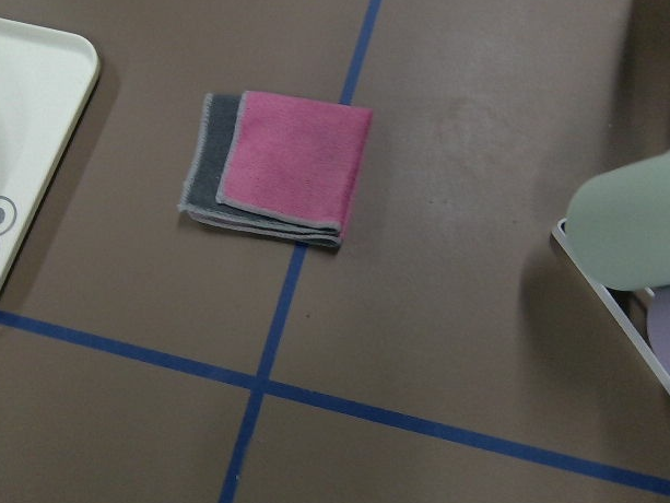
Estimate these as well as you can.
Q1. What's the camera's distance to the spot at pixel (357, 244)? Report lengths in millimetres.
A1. 393 mm

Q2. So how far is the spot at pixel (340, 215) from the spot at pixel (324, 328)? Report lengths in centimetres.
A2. 8.7 cm

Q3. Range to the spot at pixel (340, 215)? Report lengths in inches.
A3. 15.5 in

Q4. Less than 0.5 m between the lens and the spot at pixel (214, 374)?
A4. Yes

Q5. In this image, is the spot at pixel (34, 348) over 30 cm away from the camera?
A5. Yes

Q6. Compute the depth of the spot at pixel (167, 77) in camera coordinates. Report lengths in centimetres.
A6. 43.6 cm

